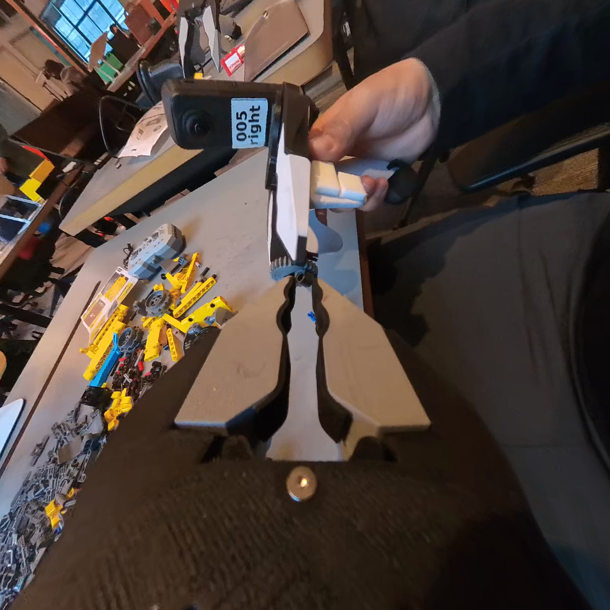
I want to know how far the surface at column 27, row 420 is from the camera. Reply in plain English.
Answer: The surface at column 27, row 420 sits about 43.6 cm away.
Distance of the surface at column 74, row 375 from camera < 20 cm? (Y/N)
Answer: N
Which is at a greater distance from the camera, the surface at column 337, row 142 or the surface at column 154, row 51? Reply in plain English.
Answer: The surface at column 154, row 51 lies farther out.
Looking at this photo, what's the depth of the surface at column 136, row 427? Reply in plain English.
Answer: Close to 6.3 cm.
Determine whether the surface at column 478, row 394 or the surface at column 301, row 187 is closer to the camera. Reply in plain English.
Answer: The surface at column 301, row 187, it seems.
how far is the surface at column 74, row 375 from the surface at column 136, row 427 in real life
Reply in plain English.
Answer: Looks like 50.3 cm.
